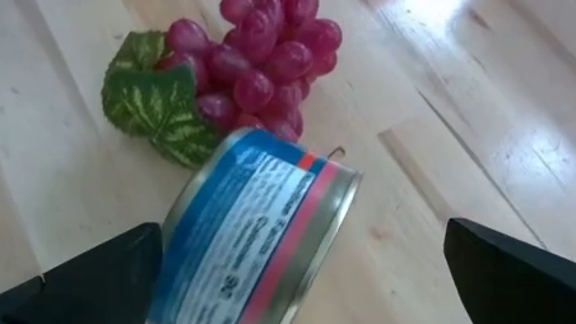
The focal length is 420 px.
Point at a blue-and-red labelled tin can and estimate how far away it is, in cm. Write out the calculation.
Location: (255, 218)
Edges: (171, 211), (308, 284)
Size in the image = √((308 − 171)² + (284 − 211)²) = 155 px
Physical size ≈ 4.2 cm
Distance = focal length × physical size ÷ size in the image = 420 × 4.2 ÷ 155 = 11.4 cm
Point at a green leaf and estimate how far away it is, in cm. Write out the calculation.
Location: (142, 50)
Edges: (117, 51), (165, 49)
Size in the image = √((165 − 117)² + (51 − 49)²) = 48 px
Physical size ≈ 2.1 cm
Distance = focal length × physical size ÷ size in the image = 420 × 2.1 ÷ 48 = 18.4 cm
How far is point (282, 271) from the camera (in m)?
0.11
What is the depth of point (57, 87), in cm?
21.3
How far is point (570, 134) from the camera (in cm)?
25.7
